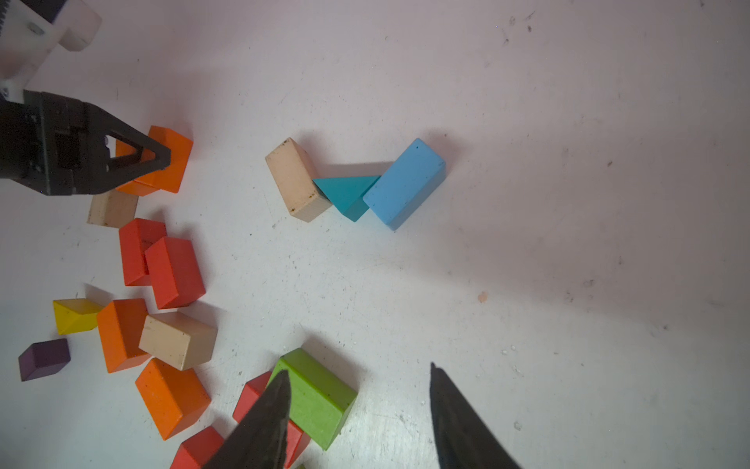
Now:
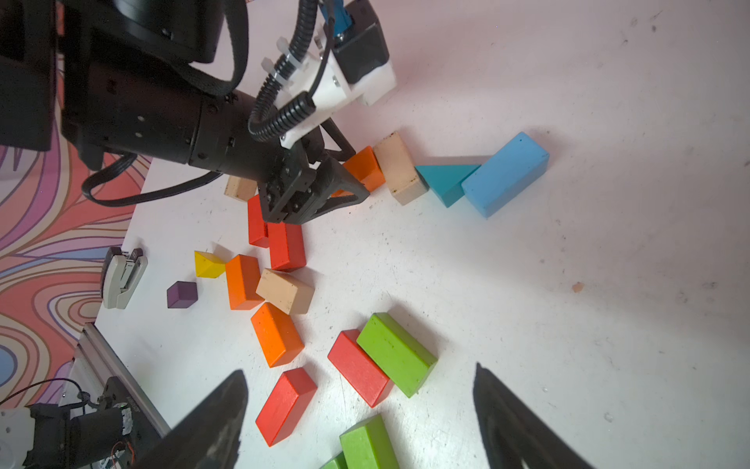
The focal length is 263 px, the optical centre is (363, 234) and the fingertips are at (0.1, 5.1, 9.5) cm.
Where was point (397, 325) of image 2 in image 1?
[312, 361]
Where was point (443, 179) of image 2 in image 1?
[344, 193]
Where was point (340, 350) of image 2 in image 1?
[246, 405]
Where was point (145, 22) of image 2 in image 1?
out of view
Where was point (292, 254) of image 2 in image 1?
[183, 291]
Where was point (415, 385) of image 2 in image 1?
[331, 434]
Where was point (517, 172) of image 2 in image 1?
[416, 183]
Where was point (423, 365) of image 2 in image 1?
[337, 410]
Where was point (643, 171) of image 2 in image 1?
[530, 174]
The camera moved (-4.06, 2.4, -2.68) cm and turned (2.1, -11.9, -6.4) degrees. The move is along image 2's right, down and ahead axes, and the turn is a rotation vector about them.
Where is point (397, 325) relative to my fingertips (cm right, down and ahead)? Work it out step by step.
Match in image 1: (312, 361)
Lens distortion: small
Corrected for the turn = (312, 361) rotated by (-2.1, 11.9, 6.4) degrees = (353, 366)
Shift in x = 353 - 397 = -44 px
Pixels from centre = 353 - 363 = -10 px
Depth = (focal length * move right - pixels from centre * move ahead) / shift = (263 * (-4.06) - (-10) * (-2.68)) / (-44) = (-1067.78 - 26.8) / (-44) = -1094.58 / (-44) = 24.9 cm
Right of the camera ≈ 3.2 cm
Down from the camera ≈ 8.1 cm
From the fingertips = (right, down, depth) - fingertips = (3.2, 8.1, 24.9) - (0.1, 5.1, 9.5) = (3.1, 3.0, 15.4) cm
Would the fingertips close on that exact spot? no
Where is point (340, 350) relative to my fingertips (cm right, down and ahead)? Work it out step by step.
Match in image 1: (246, 405)
Lens distortion: small
Corrected for the turn = (246, 405) rotated by (-2.1, 11.9, 6.4) degrees = (287, 395)
Shift in x = 287 - 340 = -53 px
Pixels from centre = 287 - 363 = -76 px
Depth = (focal length * move right - pixels from centre * move ahead) / shift = (263 * (-4.06) - (-76) * (-2.68)) / (-53) = (-1067.78 - 203.68) / (-53) = -1271.46 / (-53) = 24.0 cm
Right of the camera ≈ -2.2 cm
Down from the camera ≈ 9.9 cm
From the fingertips = (right, down, depth) - fingertips = (-2.2, 9.9, 24.0) - (0.1, 5.1, 9.5) = (-2.3, 4.8, 14.5) cm
Would the fingertips close on that exact spot? no
